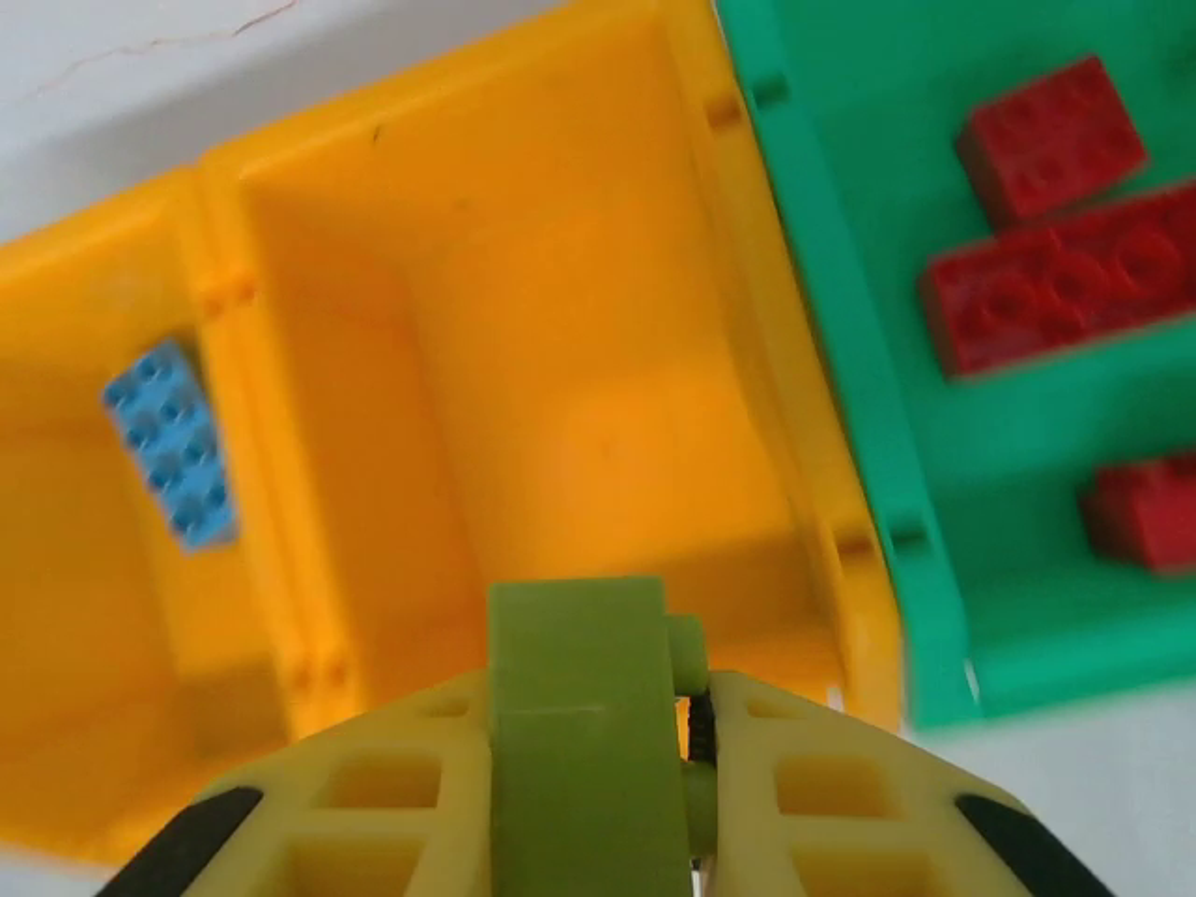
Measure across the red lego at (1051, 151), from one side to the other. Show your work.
Real size ≈ 3.2 cm
Opposite edges: (1022, 87), (1074, 201)
Size in the image = √((1074 − 1022)² + (201 − 87)²) = 125 px
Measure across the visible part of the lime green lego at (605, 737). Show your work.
Real size ≈ 1.8 cm
Opposite edges: (492, 739), (677, 736)
Size in the image = √((677 − 492)² + (739 − 736)²) = 185 px
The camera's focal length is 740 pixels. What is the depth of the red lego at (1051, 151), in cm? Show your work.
Distance from the camera = focal length × real size / size in the image = 740 × 3.2 / 125 = 18.9 cm
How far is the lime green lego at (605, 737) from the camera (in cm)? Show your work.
Distance from the camera = focal length × real size / size in the image = 740 × 1.8 / 185 = 7.2 cm
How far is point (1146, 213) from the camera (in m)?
0.176
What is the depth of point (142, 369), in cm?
23.5
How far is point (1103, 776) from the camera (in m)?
0.199
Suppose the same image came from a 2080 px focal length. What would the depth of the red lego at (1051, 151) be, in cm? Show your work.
Distance from the camera = focal length × real size / size in the image = 2080 × 3.2 / 125 = 53.2 cm
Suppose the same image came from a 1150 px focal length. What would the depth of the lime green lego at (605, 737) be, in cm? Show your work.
Distance from the camera = focal length × real size / size in the image = 1150 × 1.8 / 185 = 11.2 cm
